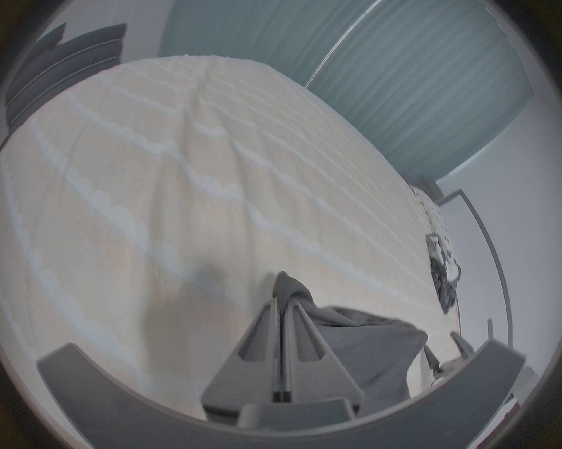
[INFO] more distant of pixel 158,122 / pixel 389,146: Pixel 389,146
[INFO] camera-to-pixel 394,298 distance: 8.4 inches
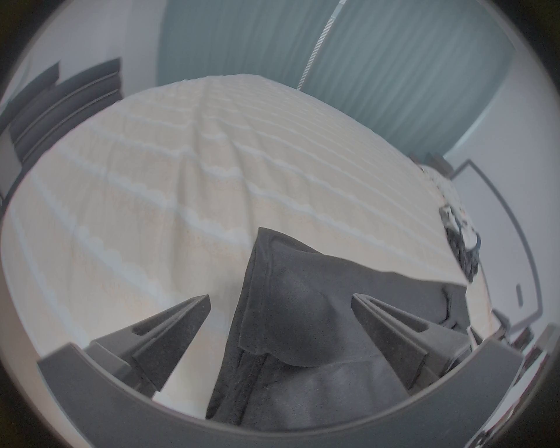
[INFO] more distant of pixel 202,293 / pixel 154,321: Pixel 202,293
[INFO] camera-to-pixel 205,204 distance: 5.9 inches
